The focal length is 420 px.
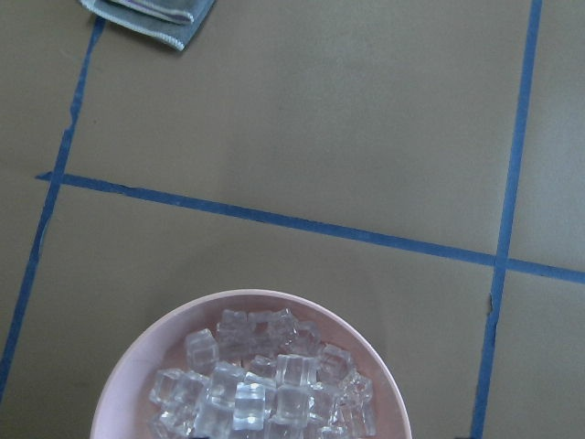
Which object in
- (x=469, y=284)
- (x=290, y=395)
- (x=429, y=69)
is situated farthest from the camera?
(x=429, y=69)

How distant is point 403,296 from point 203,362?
17.5cm

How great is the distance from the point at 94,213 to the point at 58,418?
17.7 cm

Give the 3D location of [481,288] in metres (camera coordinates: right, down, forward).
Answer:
(0.163, 0.061, 0.367)

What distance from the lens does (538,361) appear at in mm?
358

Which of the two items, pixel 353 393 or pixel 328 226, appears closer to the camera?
pixel 353 393

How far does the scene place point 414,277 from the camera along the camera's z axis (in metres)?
0.37

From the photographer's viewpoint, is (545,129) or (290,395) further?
(545,129)

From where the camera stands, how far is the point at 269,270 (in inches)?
14.64

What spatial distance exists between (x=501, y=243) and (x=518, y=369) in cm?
10.7

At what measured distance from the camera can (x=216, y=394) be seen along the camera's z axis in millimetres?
303

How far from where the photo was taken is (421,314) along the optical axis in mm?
365

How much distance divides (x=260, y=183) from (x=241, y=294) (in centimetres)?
13.4

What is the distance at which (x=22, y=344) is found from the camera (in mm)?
367

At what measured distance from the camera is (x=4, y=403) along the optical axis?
361 millimetres

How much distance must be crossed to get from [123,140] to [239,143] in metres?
0.11

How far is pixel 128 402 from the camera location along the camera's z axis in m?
0.30

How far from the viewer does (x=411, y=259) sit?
0.37 metres

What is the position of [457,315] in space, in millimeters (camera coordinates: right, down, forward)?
(141, 84, 364)

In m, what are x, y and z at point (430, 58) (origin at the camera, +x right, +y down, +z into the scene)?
(0.127, -0.149, 0.393)

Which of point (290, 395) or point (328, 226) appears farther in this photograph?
point (328, 226)

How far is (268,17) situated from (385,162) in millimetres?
177

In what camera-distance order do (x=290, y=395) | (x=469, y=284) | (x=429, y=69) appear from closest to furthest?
(x=290, y=395)
(x=469, y=284)
(x=429, y=69)
